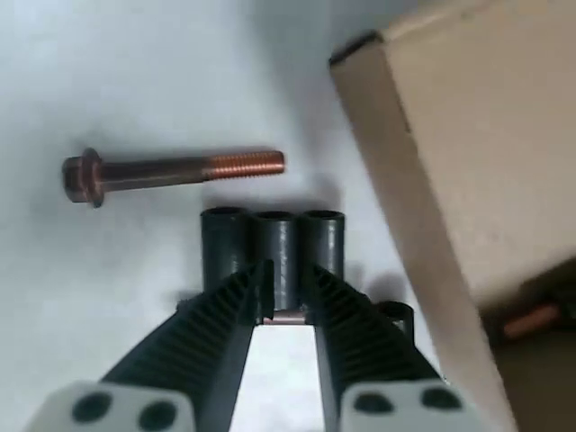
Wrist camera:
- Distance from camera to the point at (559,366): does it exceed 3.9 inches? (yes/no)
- yes
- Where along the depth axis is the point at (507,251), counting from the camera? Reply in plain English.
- Maybe 6.9 inches.
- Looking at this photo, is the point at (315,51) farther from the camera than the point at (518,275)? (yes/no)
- no
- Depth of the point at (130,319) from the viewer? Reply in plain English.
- Roughly 6.2 inches from the viewpoint.
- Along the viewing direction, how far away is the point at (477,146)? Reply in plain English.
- It's 6.5 inches away.
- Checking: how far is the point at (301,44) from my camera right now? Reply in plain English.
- Approximately 5.7 inches.
